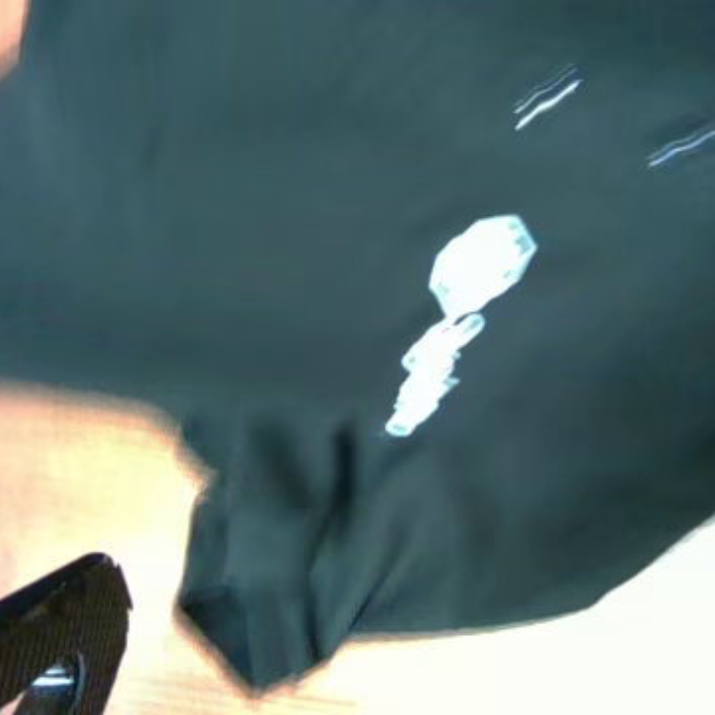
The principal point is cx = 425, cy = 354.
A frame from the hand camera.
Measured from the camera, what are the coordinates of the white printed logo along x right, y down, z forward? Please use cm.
(1.9, -3.1, 21.8)
